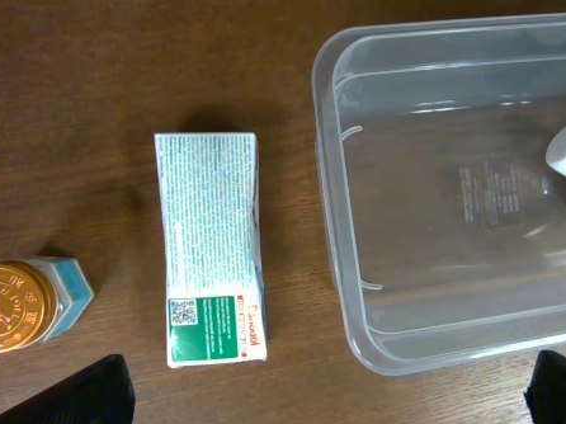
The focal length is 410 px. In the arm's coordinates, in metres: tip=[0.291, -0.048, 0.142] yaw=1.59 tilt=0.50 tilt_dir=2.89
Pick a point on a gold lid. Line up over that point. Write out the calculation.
Gold lid: pixel (1, 310)
Spot straight below the gripper: (296, 292)
Offset right in the picture ≈ -0.129 m
Offset up in the picture ≈ 0.000 m
Picture right, in the arm's axes = (cos(yaw), sin(yaw)) = (cos(1.59), sin(1.59)) = (-0.019, 1.000)
Picture up, in the arm's axes = (-sin(yaw), cos(yaw)) = (-1.000, -0.019)
Move = offset right * picture right + offset up * picture up = -0.129 * (-0.019, 1.000) + 0.000 * (-1.000, -0.019) = (0.002, -0.129) m
New position = tip + move = (0.291, -0.048) + (0.002, -0.129) = (0.293, -0.177) m
Length of the move = sqrt(0.002^2 + (-0.129)^2) = 0.129 m
Lined up before moving (within 0.02 m)? 0.129 >= 0.02, so no
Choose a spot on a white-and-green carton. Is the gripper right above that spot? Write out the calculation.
White-and-green carton: pixel (204, 160)
Spot straight below the gripper: (296, 292)
Offset right in the picture ≈ -0.049 m
Offset up in the picture ≈ 0.072 m
Picture right, in the arm's axes = (cos(yaw), sin(yaw)) = (cos(1.59), sin(1.59)) = (-0.019, 1.000)
Picture up, in the arm's axes = (-sin(yaw), cos(yaw)) = (-1.000, -0.019)
Move = offset right * picture right + offset up * picture up = -0.049 * (-0.019, 1.000) + 0.072 * (-1.000, -0.019) = (-0.071, -0.050) m
New position = tip + move = (0.291, -0.048) + (-0.071, -0.050) = (0.220, -0.098) m
Length of the move = sqrt((-0.071)^2 + (-0.050)^2) = 0.087 m
Lined up (within 0.02 m)? 0.087 >= 0.02, so no
